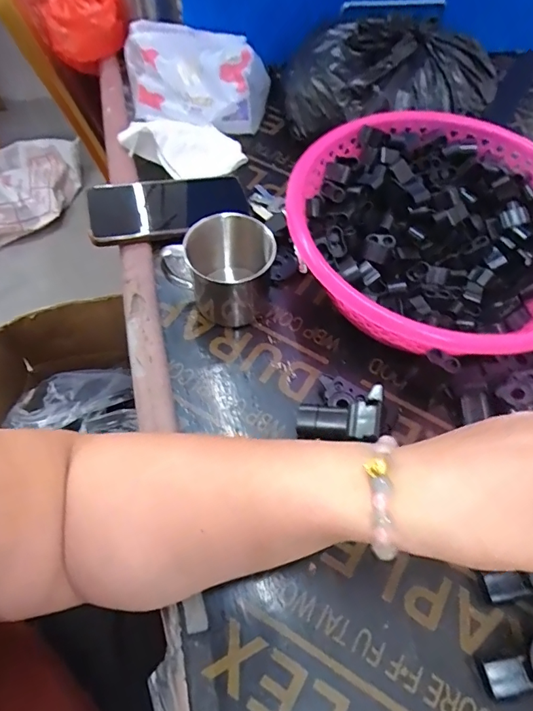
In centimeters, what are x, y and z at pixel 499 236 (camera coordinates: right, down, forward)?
(21.6, -11.0, 42.2)

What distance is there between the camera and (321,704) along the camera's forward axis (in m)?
0.288

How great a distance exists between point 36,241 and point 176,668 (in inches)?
54.03

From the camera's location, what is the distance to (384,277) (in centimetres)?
39.9

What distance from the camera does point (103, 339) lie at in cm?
76.1

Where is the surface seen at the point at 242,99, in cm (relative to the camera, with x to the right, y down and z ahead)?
(-2.7, -28.9, 51.6)

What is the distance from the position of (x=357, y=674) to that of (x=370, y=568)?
64 millimetres

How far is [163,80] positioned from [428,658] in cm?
58.3

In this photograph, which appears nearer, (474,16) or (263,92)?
(263,92)

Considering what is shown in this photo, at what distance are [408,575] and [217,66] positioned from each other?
0.531 meters

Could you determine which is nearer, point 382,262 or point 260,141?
point 382,262

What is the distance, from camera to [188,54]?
49.1 cm

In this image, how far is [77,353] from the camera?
0.792 m

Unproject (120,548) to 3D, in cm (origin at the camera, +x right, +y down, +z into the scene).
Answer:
(-8.3, 11.0, 26.0)

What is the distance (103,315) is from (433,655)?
0.581 m

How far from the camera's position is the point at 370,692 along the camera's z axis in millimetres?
292

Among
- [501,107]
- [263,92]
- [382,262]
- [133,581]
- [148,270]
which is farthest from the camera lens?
[501,107]

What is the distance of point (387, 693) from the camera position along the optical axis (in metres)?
0.292

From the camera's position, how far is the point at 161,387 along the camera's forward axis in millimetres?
384

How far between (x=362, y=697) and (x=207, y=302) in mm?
322

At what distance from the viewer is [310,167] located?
0.394 meters

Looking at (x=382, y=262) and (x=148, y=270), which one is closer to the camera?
(x=382, y=262)

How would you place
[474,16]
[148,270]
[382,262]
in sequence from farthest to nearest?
[474,16] > [148,270] > [382,262]
